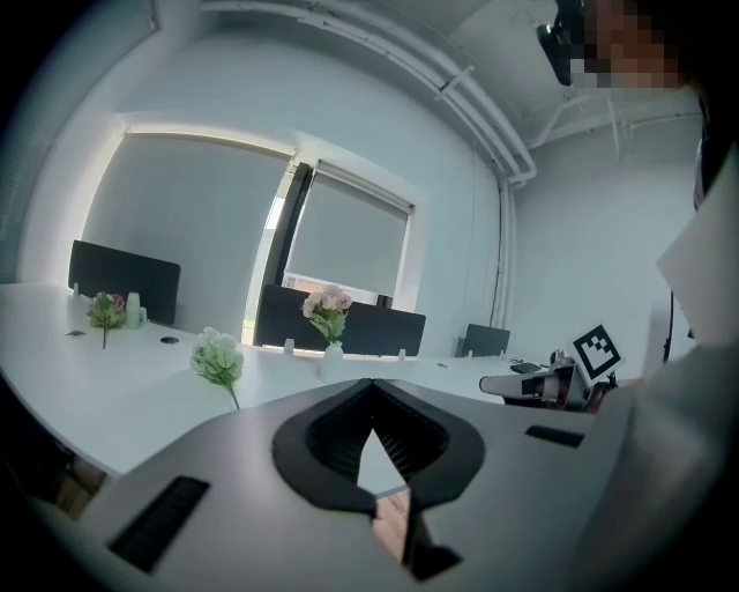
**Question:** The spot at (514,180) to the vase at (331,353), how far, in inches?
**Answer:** 95.6in.

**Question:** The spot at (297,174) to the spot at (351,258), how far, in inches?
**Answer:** 23.6in.

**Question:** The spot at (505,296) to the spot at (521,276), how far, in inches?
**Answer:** 14.5in.

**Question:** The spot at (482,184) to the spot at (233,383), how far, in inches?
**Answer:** 84.6in.

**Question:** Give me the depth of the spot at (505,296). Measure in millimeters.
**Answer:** 1403mm.

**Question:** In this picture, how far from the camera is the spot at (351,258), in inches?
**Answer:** 39.1in.

